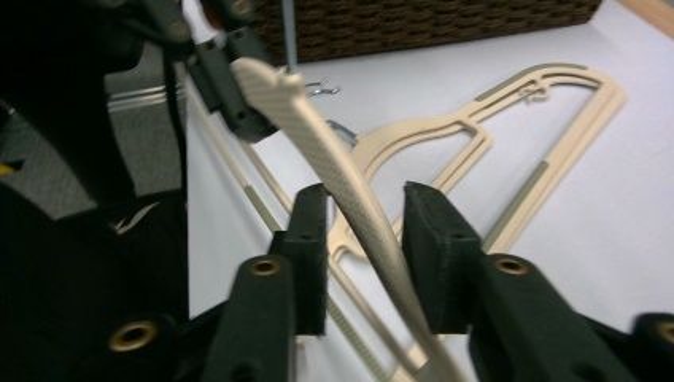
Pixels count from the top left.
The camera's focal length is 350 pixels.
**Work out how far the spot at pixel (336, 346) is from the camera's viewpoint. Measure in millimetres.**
around 193 millimetres

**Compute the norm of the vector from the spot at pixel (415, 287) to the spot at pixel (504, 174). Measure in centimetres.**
around 20.7 centimetres

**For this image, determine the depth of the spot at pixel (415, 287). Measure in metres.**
around 0.089 metres

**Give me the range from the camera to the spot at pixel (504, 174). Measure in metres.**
around 0.261 metres

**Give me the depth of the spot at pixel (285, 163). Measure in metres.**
around 0.270 metres

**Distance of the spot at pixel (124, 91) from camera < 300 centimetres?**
yep

